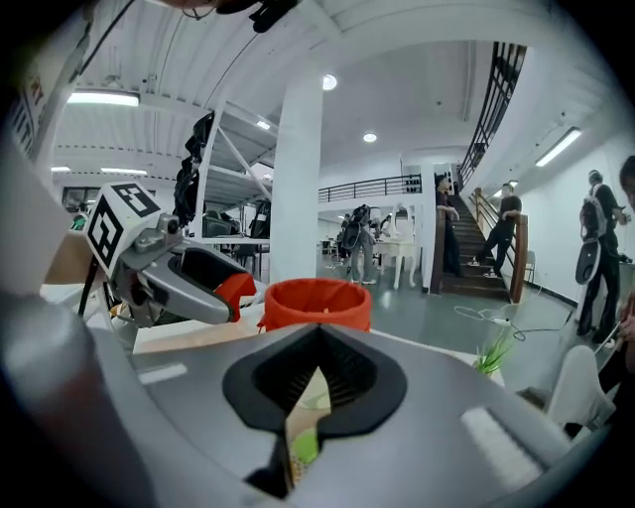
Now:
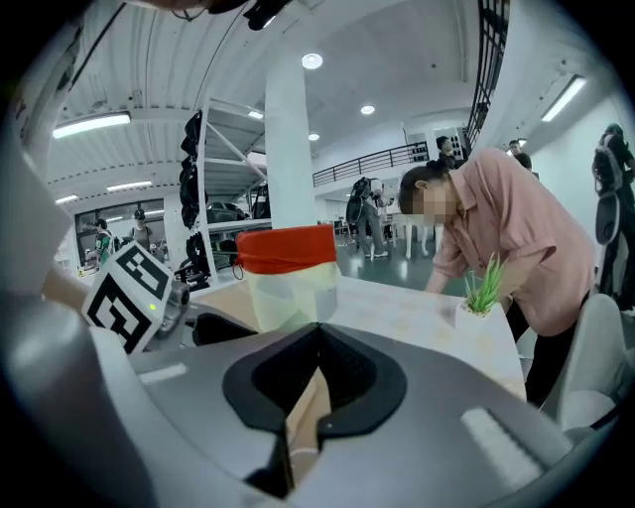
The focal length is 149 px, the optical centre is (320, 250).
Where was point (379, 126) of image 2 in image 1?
[378, 154]
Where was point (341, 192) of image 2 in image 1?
[334, 214]
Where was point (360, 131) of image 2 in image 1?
[359, 157]
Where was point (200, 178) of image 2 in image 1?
[201, 186]
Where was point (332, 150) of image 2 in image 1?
[330, 171]
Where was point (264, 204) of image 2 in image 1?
[263, 224]
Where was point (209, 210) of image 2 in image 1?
[204, 220]
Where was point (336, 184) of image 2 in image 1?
[330, 204]
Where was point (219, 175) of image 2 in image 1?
[220, 183]
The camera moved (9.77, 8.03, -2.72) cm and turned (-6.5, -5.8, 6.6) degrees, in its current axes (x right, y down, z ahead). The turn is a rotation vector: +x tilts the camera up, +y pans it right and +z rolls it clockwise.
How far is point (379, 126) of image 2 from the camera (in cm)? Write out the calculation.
Same point in image 1: (378, 154)
Lens distortion: too large to triangulate
Depth by eye ≈ 503.1 cm
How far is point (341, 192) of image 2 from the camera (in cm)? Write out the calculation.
Same point in image 1: (334, 214)
Lens distortion: small
With the camera's turn undone = (334, 214) rotated by (6.5, 5.8, -6.6) degrees = (345, 193)
Parallax in x = 345 − 341 = 4 px, too small to triangulate
Depth by eye ≈ 627.5 cm
